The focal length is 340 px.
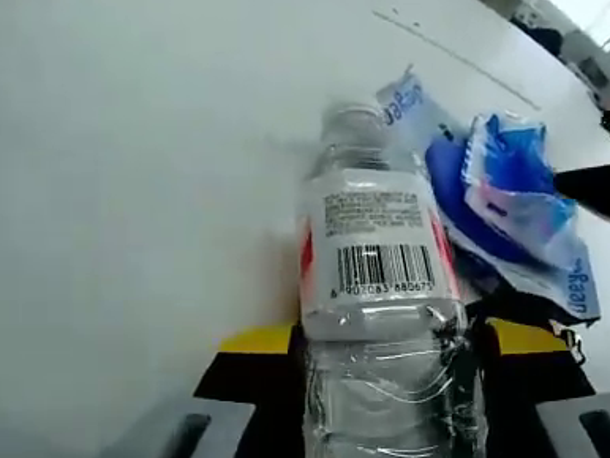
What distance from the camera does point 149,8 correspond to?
205 millimetres

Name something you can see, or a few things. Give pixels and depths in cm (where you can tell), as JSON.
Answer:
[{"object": "blue tissue pack", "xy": [517, 190]}, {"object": "clear plastic water bottle", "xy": [383, 316]}, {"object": "white table", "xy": [114, 142], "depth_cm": 14.8}]

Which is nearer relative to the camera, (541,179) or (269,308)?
(269,308)

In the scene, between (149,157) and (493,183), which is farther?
(493,183)

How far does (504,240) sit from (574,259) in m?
0.077

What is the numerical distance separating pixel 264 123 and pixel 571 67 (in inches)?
101.62

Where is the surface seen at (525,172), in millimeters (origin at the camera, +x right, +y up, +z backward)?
(156, 37, -199)

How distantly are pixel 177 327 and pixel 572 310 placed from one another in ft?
0.730

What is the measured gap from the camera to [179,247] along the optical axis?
13.8 cm

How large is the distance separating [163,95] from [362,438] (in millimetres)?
189

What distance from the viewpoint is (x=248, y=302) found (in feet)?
0.450

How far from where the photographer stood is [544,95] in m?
0.442

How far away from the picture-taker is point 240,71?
7.97 inches

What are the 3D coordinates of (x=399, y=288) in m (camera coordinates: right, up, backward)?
(0.027, -0.018, -0.095)

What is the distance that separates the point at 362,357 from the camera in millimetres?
96

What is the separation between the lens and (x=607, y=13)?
171.2 centimetres

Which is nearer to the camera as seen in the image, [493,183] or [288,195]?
[288,195]

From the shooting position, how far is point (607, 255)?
257mm
